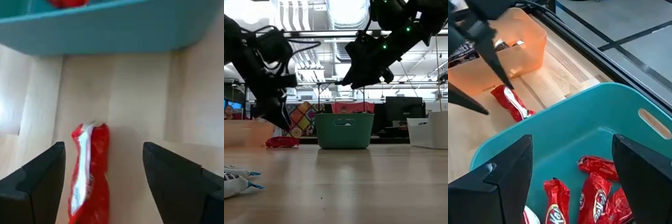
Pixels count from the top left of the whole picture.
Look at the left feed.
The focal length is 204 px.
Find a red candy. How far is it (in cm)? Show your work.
Position in the image: (88, 172)
Edges: (72, 173), (107, 173)
Apparent size = 107 - 72 = 35 px
True size ≈ 2.5 cm
Distance = focal length * true size / apparent size = 204 * 2.5 / 35 = 14.6 cm
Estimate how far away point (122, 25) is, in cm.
11.0
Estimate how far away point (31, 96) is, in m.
0.200
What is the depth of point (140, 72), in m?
0.162
